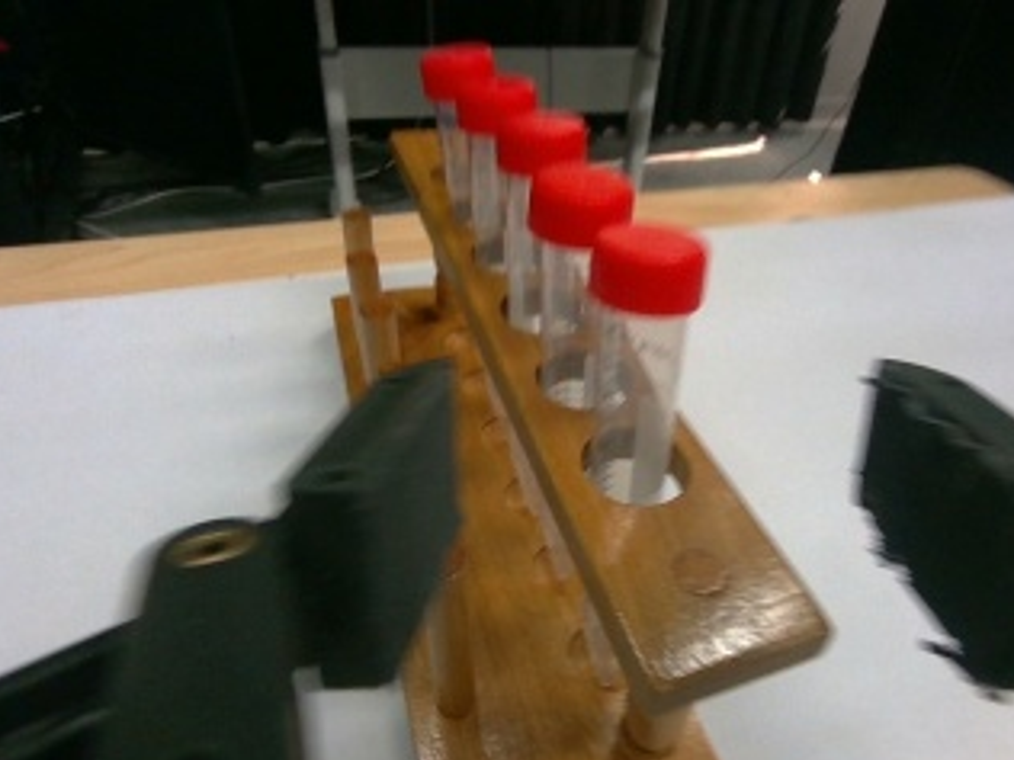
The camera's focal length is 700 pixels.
Q: Starting from the wooden rack at [688, 585], which way in the image do you go to reach the red screw cap at [646, 280]: up or down?
A: up
Q: With the gripper fingers opening to 4 centimetres, is the red screw cap at [646, 280] too wide to fit between them? Yes or no?
A: No
Q: Tell me which way the wooden rack at [688, 585] should move sideways to be centred in the frame.
A: left
